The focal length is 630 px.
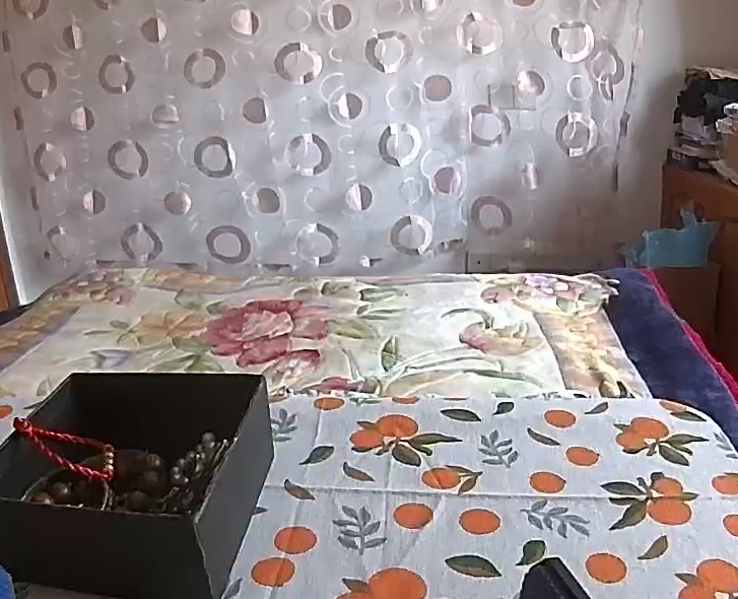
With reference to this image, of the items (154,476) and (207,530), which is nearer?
(207,530)

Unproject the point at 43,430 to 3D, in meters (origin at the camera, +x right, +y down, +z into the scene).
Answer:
(-0.184, 0.072, 0.315)

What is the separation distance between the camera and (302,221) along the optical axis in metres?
2.21

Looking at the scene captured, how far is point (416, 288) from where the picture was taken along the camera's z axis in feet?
4.63

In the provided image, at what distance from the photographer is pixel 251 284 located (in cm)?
148.2

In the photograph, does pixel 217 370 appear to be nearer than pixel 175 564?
No

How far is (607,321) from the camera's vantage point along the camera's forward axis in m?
1.26

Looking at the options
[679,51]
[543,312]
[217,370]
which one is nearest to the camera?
[217,370]

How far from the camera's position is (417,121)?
208.6 centimetres

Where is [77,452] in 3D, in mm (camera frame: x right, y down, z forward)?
(-175, 90, 340)

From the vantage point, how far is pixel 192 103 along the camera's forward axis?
80.87 inches

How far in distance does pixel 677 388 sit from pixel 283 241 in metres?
1.54

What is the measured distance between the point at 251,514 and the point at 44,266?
2277mm

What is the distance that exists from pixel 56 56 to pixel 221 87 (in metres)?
0.65

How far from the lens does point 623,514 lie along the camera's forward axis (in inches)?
11.99

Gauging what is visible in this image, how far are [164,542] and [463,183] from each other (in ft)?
6.67

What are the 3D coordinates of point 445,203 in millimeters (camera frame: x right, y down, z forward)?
(271, -338, 2178)

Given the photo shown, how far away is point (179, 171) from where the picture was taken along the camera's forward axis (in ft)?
7.01

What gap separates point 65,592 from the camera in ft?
0.83

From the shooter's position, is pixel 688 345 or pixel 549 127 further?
pixel 549 127

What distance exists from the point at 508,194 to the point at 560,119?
332 mm

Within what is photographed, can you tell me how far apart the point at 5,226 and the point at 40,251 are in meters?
0.18

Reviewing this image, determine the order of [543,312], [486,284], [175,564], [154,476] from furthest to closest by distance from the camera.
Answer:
[486,284] > [543,312] > [154,476] > [175,564]
